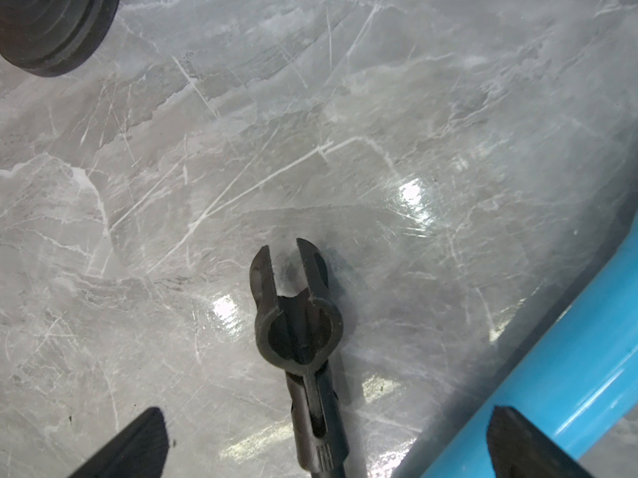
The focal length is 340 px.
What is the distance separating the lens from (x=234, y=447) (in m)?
0.20

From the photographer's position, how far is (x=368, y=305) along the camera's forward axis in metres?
0.18

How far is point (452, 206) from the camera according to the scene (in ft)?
0.54

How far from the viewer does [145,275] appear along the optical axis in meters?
0.22

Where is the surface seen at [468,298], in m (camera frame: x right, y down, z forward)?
(0.074, 0.027, 0.162)

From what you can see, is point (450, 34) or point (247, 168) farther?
point (247, 168)

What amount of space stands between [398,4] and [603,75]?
0.10 metres

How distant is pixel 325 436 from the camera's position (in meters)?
0.14

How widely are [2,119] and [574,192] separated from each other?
377mm

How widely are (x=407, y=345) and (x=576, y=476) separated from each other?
10.2cm

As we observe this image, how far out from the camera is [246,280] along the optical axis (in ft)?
0.65

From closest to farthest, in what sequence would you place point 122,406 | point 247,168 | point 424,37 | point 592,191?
point 592,191, point 424,37, point 247,168, point 122,406

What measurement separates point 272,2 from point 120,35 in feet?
0.36

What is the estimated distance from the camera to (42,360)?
0.24 metres

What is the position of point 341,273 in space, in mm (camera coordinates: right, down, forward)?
(12, 17, 181)

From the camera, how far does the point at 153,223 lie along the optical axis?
0.711 ft

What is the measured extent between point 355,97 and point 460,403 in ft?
0.51

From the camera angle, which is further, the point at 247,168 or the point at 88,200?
the point at 88,200

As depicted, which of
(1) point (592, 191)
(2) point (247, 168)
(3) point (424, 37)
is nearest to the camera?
(1) point (592, 191)

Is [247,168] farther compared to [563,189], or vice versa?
[247,168]

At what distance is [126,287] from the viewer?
0.22 meters

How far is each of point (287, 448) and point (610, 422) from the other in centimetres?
14.8

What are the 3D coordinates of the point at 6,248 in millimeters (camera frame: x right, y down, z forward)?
(-227, 6, 252)
